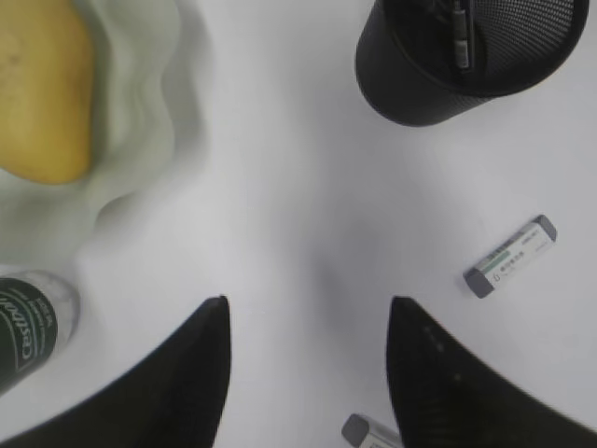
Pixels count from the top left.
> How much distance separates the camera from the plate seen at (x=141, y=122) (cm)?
about 24.8 cm
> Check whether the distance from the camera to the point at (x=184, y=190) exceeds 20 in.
no
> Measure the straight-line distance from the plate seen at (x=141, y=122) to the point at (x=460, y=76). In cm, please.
about 17.9 cm
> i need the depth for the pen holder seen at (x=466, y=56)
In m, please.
about 0.244 m
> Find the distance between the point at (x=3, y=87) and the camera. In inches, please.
about 8.6 in
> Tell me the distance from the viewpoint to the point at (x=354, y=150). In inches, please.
about 11.1 in
